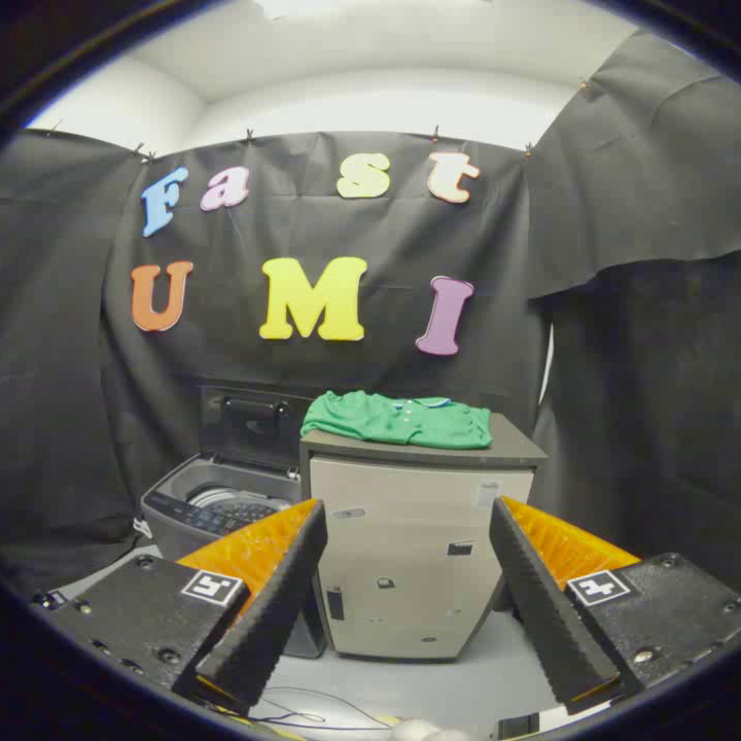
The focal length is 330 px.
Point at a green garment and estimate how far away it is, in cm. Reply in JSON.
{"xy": [433, 423], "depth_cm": 58.6}
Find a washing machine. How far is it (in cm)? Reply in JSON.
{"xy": [233, 485], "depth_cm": 73.5}
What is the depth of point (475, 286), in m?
1.078
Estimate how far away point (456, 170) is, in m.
1.002
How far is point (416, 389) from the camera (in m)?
1.115
